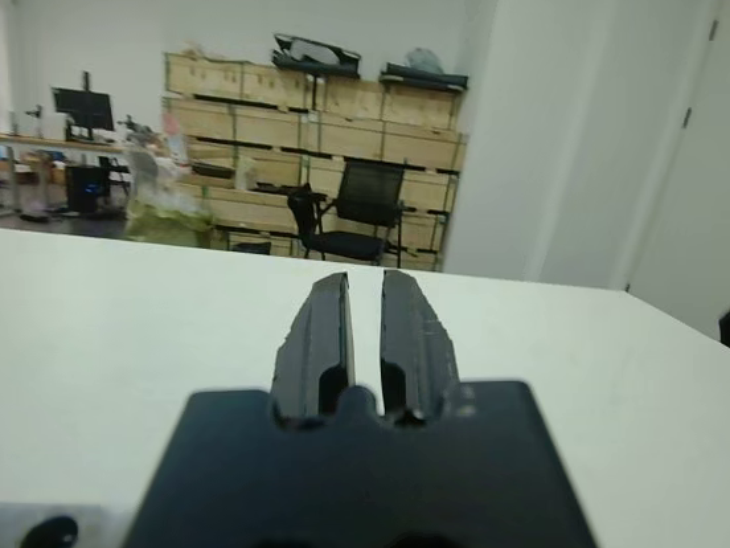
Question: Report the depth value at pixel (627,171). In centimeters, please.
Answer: It's 261 cm away.

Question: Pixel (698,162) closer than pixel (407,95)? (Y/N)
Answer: Y

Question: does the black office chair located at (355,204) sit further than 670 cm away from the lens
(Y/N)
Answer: N

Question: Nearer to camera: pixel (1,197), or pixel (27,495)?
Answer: Pixel (27,495) is the nearer one.

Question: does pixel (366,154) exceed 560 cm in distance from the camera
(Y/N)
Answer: N

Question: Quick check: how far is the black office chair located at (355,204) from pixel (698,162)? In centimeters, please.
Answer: About 208 cm.

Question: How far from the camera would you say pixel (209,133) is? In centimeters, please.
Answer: 293 cm from the camera.

